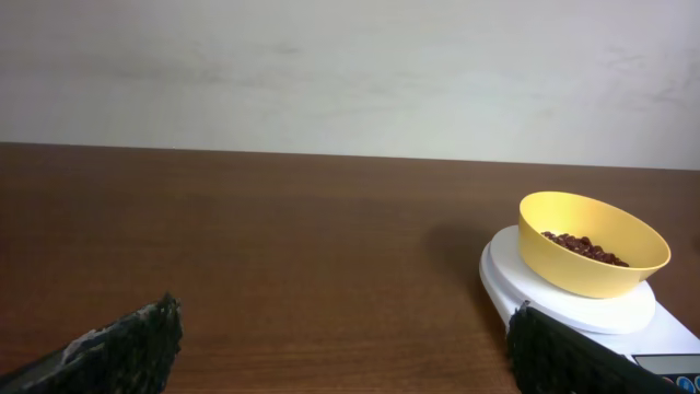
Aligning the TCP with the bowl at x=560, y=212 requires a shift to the right.
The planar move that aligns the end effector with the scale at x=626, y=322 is 23 centimeters to the right and 15 centimeters down.
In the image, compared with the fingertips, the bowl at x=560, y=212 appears higher.
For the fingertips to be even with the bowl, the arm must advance 25 centimeters.
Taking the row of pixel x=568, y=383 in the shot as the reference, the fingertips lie above it.
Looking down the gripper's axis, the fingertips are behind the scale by 14 centimeters.
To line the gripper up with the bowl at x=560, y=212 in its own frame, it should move 22 centimeters to the right and 10 centimeters down.
